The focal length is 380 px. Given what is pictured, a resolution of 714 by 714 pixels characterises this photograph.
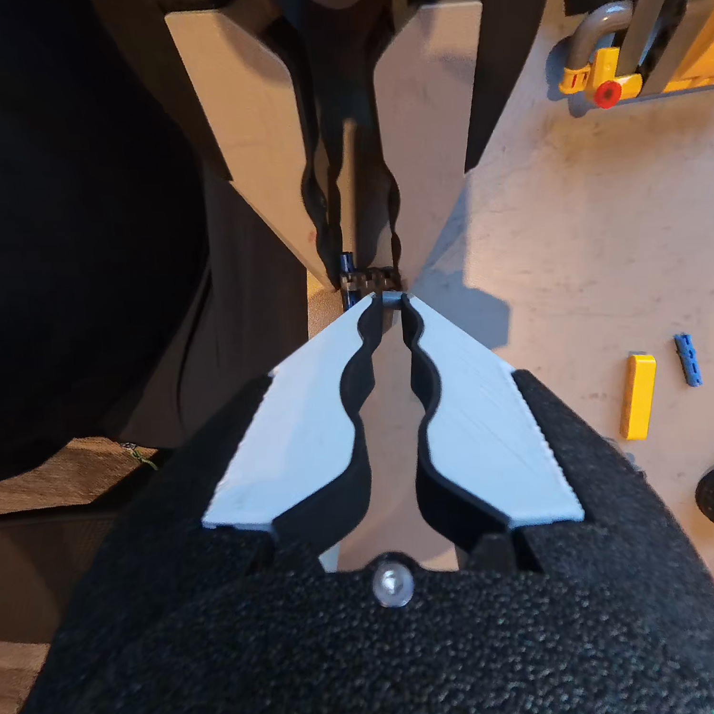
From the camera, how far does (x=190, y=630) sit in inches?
2.02

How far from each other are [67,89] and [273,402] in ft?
0.641

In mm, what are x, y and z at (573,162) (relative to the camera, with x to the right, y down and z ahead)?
(89, -80, 145)

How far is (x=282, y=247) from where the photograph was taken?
25.7cm

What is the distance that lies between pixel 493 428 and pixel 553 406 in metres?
0.017

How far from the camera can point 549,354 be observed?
0.166 meters

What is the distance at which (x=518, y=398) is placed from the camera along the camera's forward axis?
86mm

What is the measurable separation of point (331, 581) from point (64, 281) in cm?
20.7

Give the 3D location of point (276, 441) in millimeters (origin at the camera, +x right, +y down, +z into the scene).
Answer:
(-15, 17, 81)

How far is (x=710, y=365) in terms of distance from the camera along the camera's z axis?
155 millimetres

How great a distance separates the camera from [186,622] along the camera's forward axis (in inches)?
2.05

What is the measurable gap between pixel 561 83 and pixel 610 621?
0.521ft

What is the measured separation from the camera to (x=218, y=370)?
0.949 ft

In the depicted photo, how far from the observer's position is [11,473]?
30.5cm

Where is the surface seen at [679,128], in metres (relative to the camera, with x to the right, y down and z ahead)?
(0.128, -0.090, 0.134)

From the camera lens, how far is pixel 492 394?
0.088 m
